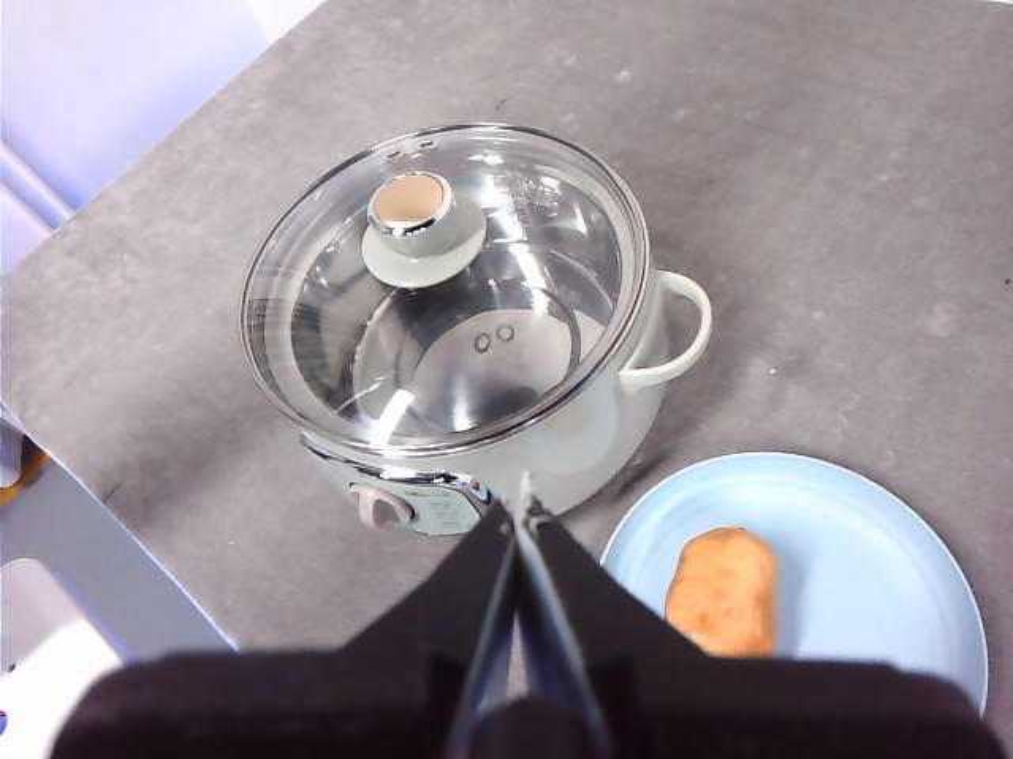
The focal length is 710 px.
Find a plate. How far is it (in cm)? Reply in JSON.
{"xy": [887, 554], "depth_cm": 40.6}
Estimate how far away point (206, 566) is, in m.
0.51
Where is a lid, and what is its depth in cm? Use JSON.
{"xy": [477, 317], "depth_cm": 53.1}
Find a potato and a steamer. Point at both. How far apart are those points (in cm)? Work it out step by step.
Potato: at (724, 590), depth ≈ 36.7 cm
Steamer: at (477, 459), depth ≈ 36.7 cm
Offset in the image plane ≈ 14.4 cm
Depth offset = 36.7 - 36.7 = 0.0 cm
Total distance = sqrt(offset in the image plane^2 + depth offset^2) = sqrt(14.4^2 + 0.0^2) = 14.4 cm
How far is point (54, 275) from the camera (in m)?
0.72
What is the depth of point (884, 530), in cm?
40.9
